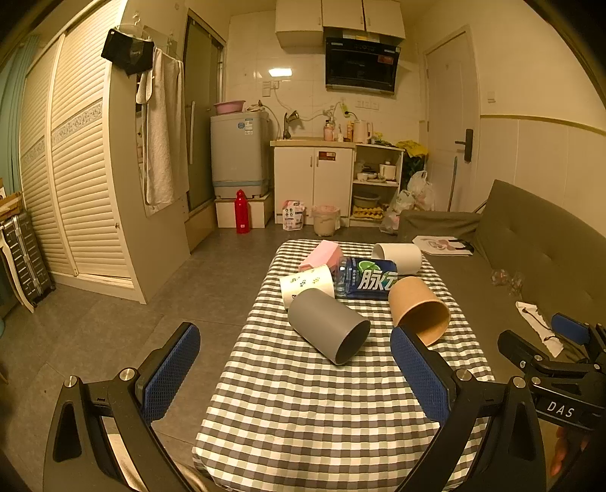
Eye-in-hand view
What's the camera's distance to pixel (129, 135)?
82.2 cm
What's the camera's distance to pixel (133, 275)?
103.1 cm
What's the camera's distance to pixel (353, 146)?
181.5 cm
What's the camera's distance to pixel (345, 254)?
56.8 cm
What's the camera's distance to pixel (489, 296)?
68.9 cm
